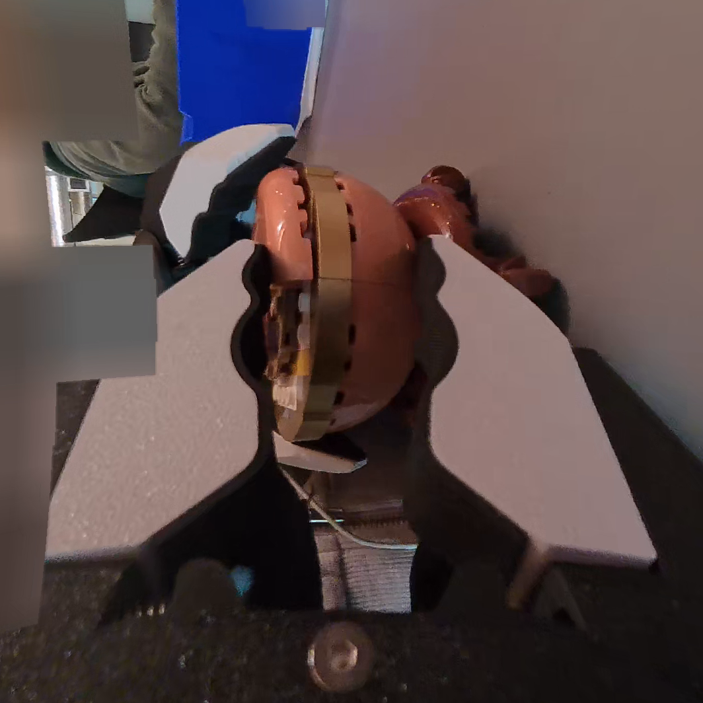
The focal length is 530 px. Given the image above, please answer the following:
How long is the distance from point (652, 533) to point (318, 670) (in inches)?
1.66

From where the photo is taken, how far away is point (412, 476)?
79mm

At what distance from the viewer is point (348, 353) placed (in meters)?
0.132

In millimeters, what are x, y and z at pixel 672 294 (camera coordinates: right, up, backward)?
(63, 12, -104)

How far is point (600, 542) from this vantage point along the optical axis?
0.066 m

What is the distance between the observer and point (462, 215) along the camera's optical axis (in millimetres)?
144

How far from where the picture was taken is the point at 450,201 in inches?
5.74

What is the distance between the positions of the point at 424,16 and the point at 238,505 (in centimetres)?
21.5

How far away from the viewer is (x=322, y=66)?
38.7 cm

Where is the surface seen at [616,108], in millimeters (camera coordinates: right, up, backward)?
(60, 55, -114)

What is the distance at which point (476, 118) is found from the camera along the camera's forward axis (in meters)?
0.172

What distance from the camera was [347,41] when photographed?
1.047ft

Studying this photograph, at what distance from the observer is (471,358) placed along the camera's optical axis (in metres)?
0.090

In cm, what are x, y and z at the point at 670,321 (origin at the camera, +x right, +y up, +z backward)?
(6.3, 0.7, -10.5)
